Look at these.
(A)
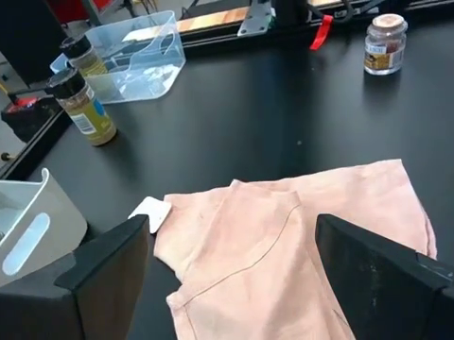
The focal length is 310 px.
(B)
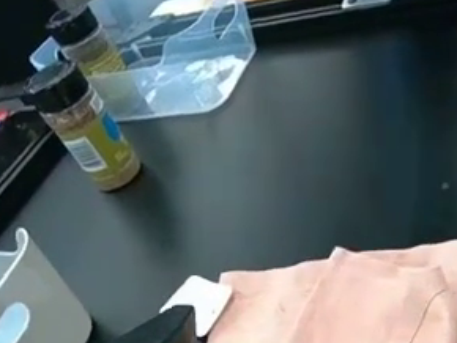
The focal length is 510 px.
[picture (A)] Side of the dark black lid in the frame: left.
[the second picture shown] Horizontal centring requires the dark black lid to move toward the right.
